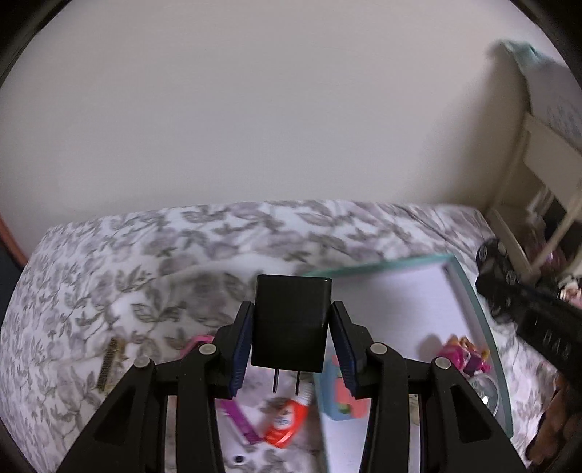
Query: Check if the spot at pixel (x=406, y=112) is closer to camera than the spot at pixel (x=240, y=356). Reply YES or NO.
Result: NO
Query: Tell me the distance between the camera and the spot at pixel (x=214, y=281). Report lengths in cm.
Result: 28.1
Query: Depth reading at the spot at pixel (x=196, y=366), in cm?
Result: 6.6
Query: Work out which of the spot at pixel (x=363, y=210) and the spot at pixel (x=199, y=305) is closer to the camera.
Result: spot at pixel (x=199, y=305)
